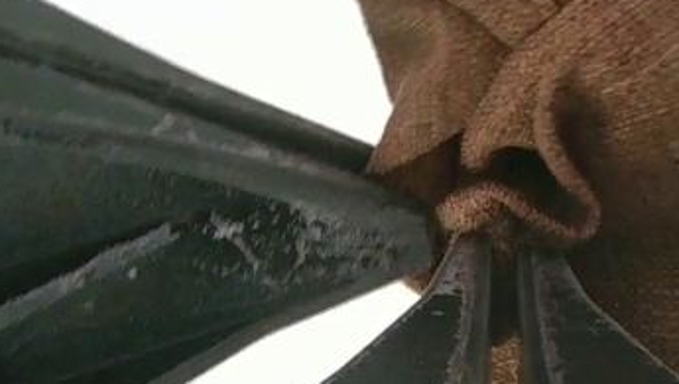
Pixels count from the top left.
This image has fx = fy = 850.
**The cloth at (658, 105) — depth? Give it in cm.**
10.7

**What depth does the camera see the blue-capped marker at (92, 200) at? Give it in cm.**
blue-capped marker not visible

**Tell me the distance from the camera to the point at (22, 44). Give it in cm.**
11.4

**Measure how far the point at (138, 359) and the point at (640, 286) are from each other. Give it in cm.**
7.4

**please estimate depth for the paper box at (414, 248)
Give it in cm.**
not visible

